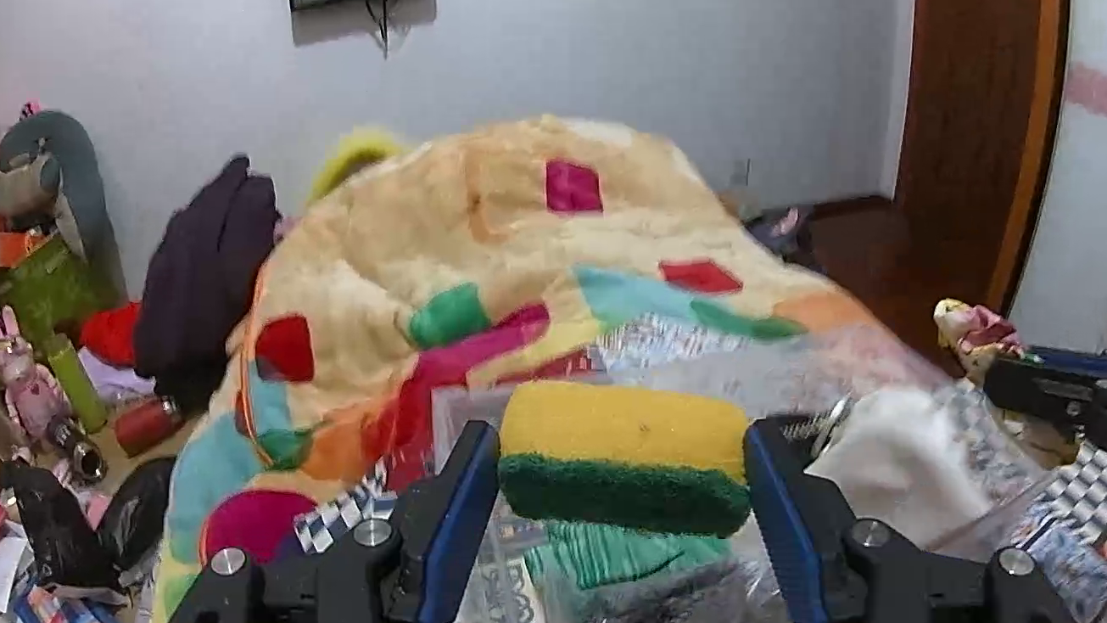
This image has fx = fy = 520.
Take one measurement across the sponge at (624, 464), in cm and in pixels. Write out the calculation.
Real span ~ 3.5 cm
Endpoints: (618, 525), (633, 388)
Span in pixels = sqrt((633 - 618)**2 + (525 - 388)**2) = 138 px
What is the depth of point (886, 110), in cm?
203.6
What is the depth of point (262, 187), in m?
0.741
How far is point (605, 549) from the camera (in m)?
0.203
